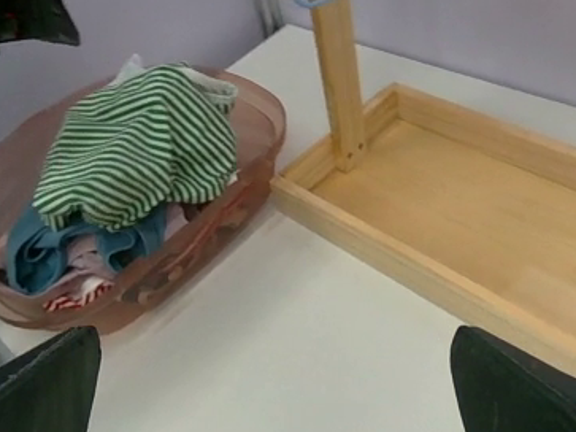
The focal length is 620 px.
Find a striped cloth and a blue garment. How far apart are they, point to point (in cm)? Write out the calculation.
Striped cloth: at (149, 140), depth ≈ 64.5 cm
Blue garment: at (37, 246), depth ≈ 71.4 cm
Difference across the image ≈ 18.1 cm
Depth difference = 71.4 - 64.5 = 6.9 cm
Total distance = √(difference across the image² + depth difference²) = √(18.1² + 6.9²) = 19.4 cm
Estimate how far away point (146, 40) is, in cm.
96.7
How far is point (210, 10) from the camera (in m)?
1.028
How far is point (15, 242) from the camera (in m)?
0.716
